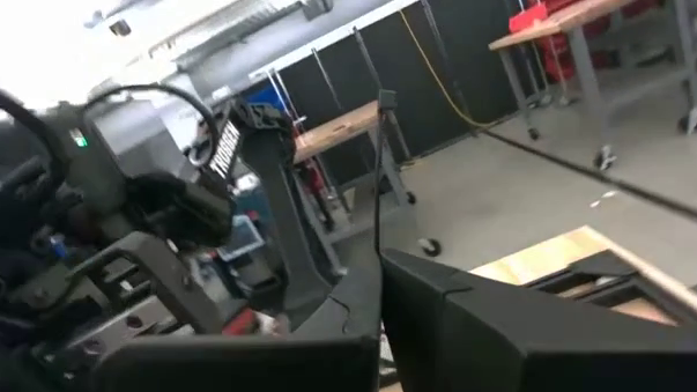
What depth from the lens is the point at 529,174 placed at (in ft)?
9.273

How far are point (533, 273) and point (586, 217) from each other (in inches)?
71.29

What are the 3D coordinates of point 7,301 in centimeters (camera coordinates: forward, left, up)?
(14.5, 13.5, -4.2)

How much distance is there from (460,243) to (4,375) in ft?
7.940

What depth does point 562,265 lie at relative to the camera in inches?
21.49

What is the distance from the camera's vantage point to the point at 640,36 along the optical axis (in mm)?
2700

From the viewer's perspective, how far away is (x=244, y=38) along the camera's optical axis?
4.489 meters

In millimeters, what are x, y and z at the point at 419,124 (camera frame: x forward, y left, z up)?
(4324, -810, 825)

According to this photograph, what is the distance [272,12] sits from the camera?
433.6cm

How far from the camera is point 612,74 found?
2.835 m

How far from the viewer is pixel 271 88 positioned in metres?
4.169

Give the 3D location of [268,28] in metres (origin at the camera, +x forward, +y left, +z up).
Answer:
(4.439, 0.952, 1.996)

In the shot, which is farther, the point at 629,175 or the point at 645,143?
the point at 645,143

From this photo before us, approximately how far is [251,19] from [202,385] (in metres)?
4.952

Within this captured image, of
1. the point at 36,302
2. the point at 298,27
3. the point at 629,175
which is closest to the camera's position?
the point at 36,302

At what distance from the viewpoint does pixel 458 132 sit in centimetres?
432.2

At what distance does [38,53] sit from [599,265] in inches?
178.64

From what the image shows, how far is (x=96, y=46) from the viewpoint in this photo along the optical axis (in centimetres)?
370.5

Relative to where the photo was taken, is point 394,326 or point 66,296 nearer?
point 394,326

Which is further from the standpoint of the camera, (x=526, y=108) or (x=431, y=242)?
(x=526, y=108)

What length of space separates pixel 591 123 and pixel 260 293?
3015 mm

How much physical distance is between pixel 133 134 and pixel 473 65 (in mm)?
4217

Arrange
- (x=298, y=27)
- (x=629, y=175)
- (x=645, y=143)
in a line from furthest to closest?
(x=298, y=27) > (x=645, y=143) > (x=629, y=175)
